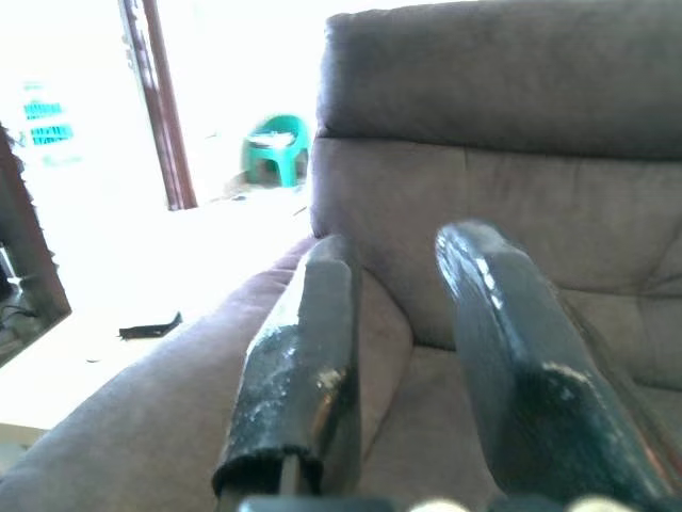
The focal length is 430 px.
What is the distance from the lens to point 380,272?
0.678 meters

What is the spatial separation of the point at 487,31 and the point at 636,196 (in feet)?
0.992

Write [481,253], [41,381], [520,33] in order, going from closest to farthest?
[481,253], [520,33], [41,381]

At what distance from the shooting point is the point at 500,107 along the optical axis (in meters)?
0.601

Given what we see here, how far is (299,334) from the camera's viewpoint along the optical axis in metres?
0.060

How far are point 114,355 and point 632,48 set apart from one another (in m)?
0.963

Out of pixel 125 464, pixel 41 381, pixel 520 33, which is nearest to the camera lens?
pixel 125 464

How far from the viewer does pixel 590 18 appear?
1.802 feet

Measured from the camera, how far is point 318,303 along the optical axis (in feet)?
0.213

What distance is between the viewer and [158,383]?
0.420 meters

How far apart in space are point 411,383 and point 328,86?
0.481m

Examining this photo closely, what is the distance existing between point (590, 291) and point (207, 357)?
515 mm

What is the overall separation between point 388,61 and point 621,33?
300mm

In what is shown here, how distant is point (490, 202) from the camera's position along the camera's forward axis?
627mm

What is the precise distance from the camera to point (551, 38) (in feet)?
1.846

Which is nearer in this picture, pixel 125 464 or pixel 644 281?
pixel 125 464

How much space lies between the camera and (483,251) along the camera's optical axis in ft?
0.248

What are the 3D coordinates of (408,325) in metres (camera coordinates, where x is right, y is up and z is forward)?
(0.108, -0.126, 0.676)

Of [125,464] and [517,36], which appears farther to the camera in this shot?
[517,36]

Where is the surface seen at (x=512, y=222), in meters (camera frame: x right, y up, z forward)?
(0.247, 0.034, 0.617)

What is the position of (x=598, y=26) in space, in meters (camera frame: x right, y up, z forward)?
(0.329, 0.279, 0.547)

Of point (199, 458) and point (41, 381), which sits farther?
point (41, 381)

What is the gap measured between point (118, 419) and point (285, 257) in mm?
366
